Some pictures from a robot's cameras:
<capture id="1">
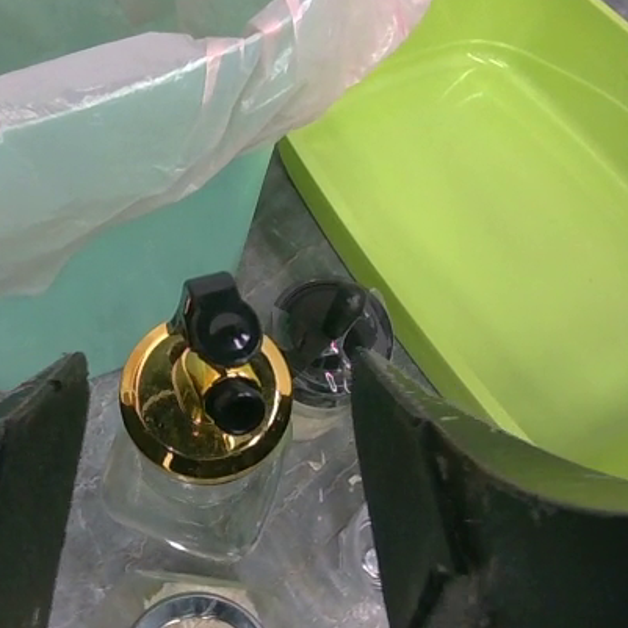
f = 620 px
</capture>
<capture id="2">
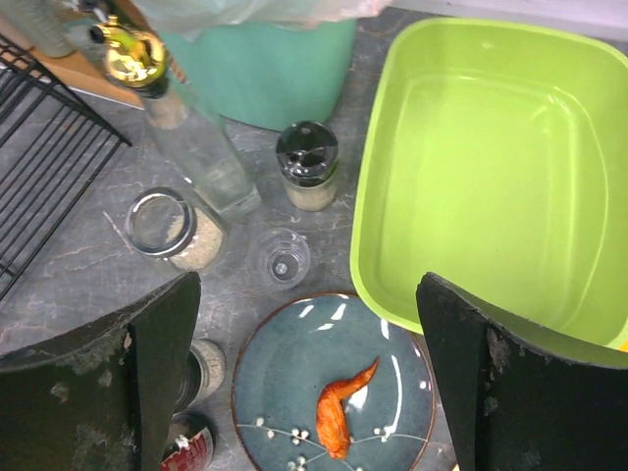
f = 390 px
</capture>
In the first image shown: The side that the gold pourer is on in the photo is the left.
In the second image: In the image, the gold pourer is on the left.
